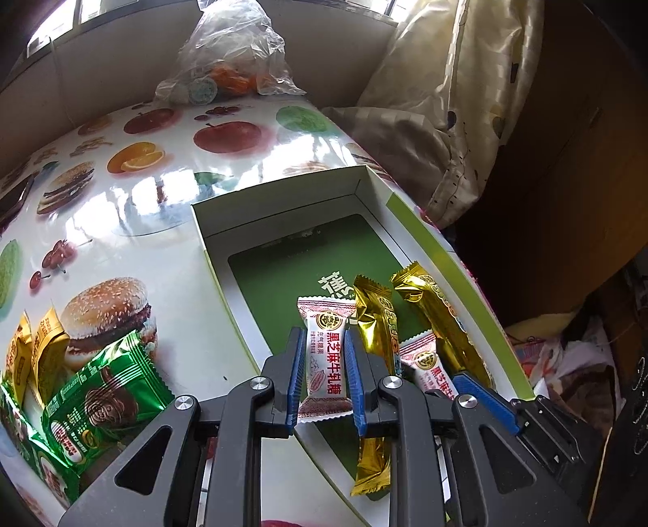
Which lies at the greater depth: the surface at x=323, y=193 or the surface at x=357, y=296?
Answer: The surface at x=323, y=193.
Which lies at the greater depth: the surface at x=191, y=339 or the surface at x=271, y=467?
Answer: The surface at x=191, y=339.
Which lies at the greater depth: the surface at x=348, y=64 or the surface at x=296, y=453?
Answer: The surface at x=348, y=64.
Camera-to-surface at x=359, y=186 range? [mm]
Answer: 215 millimetres from the camera.
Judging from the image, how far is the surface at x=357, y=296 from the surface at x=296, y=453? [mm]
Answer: Around 100 millimetres, point to point.
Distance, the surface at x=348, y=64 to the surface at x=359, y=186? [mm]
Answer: Straight line: 478 millimetres.
